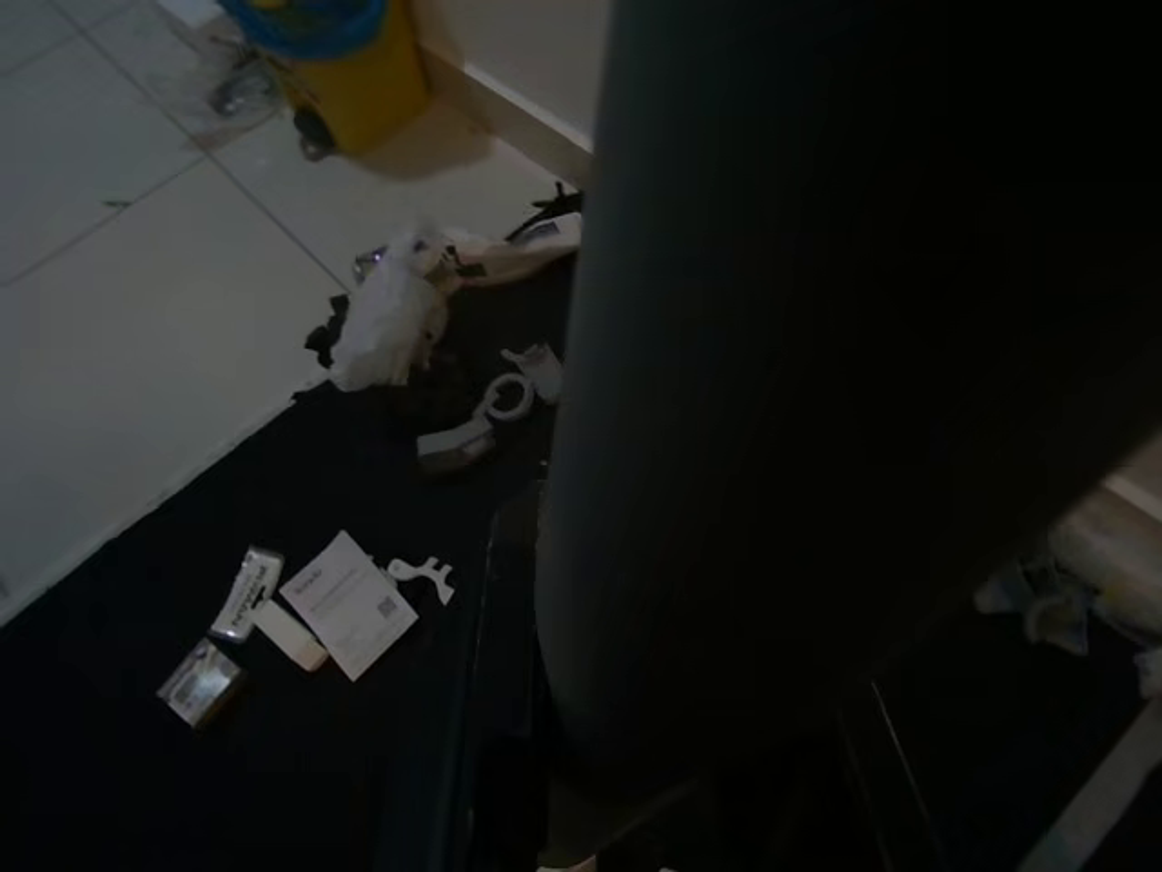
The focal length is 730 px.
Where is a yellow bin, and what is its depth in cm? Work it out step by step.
Pixel: (369, 91)
Edges: (295, 110), (418, 58)
Apparent span = √((418 - 295)² + (110 - 58)²) = 134 px
Real span ≈ 16.1 cm
Distance = focal length × real span / apparent span = 730 × 16.1 / 134 = 87.7 cm
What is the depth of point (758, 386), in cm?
4.4
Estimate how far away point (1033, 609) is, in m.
0.507
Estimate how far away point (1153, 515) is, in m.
0.484
